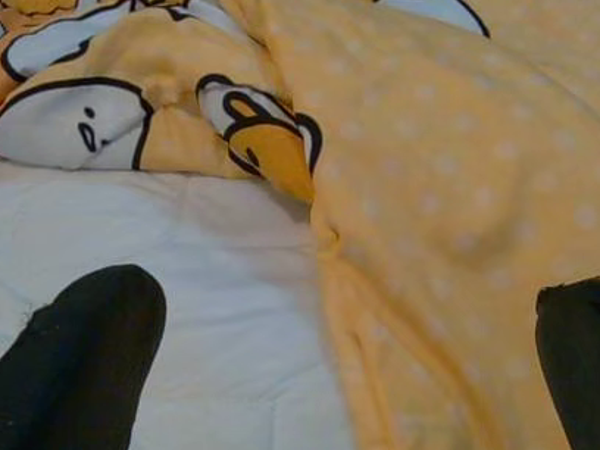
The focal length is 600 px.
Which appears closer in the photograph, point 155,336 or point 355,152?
point 155,336

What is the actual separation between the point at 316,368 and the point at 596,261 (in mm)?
140

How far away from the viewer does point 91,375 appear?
0.071 metres

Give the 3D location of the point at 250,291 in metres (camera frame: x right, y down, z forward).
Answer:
(-0.027, 0.037, 0.323)

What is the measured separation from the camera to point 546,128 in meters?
0.301

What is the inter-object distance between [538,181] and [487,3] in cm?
28.0

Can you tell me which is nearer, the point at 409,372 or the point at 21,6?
the point at 409,372

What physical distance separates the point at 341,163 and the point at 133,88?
0.173 meters

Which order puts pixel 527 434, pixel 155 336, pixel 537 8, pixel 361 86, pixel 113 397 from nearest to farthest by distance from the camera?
pixel 113 397 → pixel 155 336 → pixel 527 434 → pixel 361 86 → pixel 537 8

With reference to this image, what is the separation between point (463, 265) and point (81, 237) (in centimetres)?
23.1

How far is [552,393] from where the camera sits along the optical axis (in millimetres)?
98

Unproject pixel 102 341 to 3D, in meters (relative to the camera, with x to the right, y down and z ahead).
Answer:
(-0.025, 0.015, 0.076)

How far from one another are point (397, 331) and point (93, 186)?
0.242 metres

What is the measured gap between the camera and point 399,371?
0.882 ft

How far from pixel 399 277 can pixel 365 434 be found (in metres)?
0.074

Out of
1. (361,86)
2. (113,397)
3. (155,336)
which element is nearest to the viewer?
(113,397)

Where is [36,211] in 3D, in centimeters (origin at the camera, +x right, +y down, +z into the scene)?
(-17.5, -0.9, 39.8)

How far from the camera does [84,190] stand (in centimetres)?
40.8

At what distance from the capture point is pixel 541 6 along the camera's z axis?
19.61 inches

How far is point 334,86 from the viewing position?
318 mm

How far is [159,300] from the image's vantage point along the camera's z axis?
10.3 cm

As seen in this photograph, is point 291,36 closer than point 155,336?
No

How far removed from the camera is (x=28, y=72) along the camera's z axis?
0.431 meters
